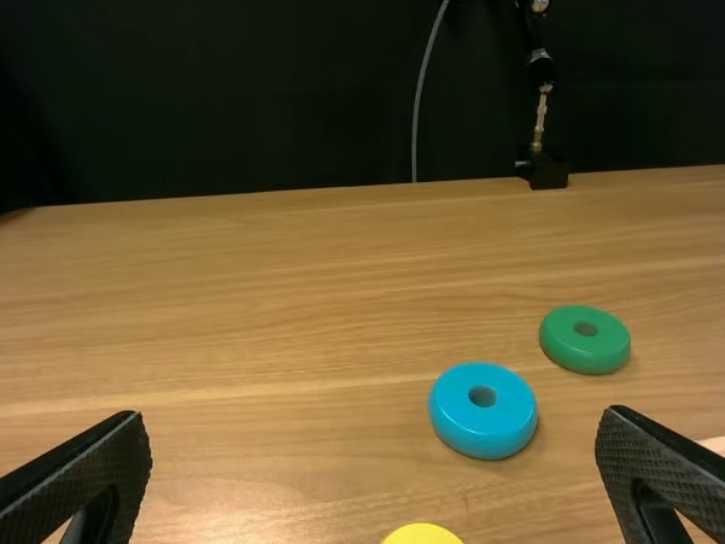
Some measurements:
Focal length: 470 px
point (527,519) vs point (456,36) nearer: Point (527,519)
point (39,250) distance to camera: 489 millimetres
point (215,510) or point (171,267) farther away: Point (171,267)
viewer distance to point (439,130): 677 millimetres
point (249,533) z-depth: 228 millimetres
